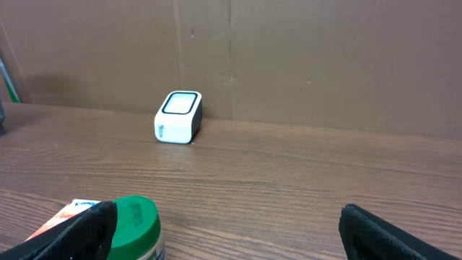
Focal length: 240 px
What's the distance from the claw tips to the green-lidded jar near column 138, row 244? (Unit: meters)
About 0.156 m.

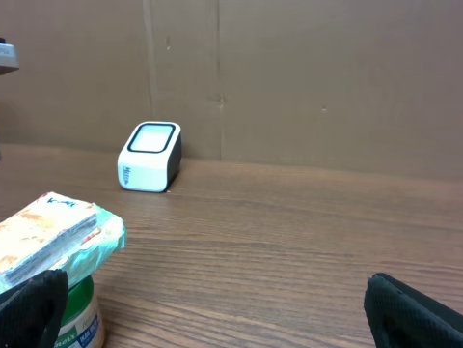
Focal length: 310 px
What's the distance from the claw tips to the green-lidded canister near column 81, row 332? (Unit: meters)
About 0.172 m.

